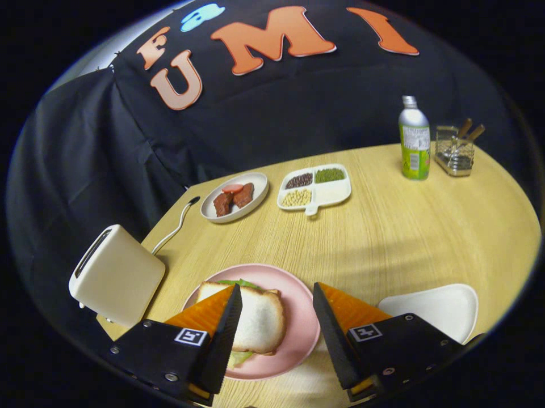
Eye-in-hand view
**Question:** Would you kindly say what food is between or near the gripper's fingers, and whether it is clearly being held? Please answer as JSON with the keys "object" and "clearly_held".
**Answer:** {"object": "sandwich", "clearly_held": false}

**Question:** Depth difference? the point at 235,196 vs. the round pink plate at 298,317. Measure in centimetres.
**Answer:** 32.0cm.

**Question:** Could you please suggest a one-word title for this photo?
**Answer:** Tabletop

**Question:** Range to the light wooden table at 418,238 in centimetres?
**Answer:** 20.5cm.

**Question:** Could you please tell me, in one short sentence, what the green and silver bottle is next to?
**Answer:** The bottle is next to a clear container holding utensils.

